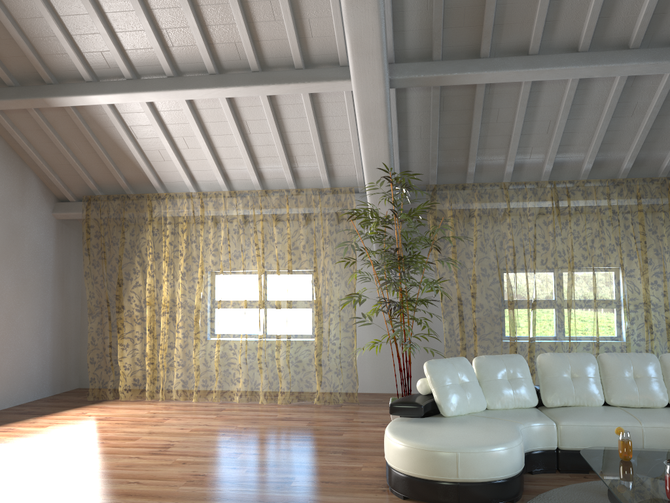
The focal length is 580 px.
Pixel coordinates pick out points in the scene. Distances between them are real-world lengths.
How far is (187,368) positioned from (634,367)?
1283 centimetres

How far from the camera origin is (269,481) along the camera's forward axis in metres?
4.04

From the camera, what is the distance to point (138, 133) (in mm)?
6521

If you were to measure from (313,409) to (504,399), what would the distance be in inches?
103

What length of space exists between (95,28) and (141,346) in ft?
40.4

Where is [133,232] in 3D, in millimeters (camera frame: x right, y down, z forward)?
(-5838, -560, 16836)

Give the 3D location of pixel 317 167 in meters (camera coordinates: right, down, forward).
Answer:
(-0.21, -0.99, 6.88)

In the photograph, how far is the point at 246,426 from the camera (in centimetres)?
573

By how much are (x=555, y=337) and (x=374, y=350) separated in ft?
14.8

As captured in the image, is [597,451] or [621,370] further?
[621,370]

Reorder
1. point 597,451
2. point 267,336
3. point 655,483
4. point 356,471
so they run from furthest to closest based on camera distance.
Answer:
point 267,336, point 356,471, point 597,451, point 655,483

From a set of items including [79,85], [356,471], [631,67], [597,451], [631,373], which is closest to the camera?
[597,451]

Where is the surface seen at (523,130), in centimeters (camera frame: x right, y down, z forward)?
(200, -128, 614)

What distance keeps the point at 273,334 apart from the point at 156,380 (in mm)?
10154

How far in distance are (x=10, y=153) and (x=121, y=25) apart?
2.62 meters

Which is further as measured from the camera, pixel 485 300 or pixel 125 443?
pixel 485 300

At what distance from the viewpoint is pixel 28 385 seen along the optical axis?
709 centimetres

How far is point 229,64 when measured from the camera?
5.58 m

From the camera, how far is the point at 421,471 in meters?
3.54

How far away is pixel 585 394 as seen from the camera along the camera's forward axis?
4.55m

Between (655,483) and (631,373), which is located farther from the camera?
(631,373)

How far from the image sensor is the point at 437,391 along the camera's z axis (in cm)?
432

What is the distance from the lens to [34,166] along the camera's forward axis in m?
7.16
